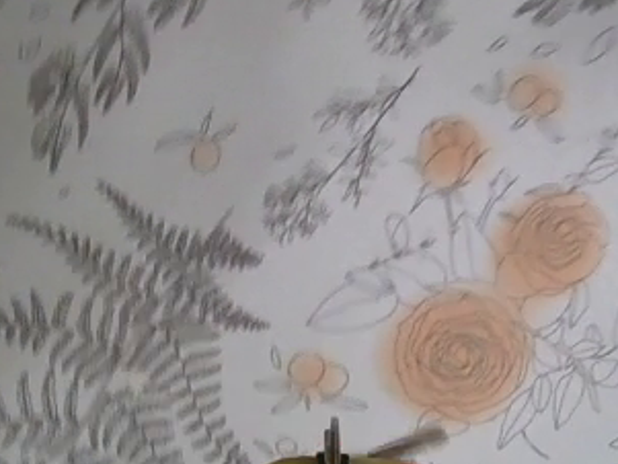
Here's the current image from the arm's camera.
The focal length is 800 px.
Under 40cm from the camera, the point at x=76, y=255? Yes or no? yes
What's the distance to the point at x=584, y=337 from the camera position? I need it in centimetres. Approximately 22.6cm.
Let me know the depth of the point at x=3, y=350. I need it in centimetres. It's 23.2cm away.
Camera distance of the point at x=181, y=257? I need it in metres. Approximately 0.225m.
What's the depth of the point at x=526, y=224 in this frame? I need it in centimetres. Approximately 22.0cm.
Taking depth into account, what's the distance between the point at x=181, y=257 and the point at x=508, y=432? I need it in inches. approx 4.2in
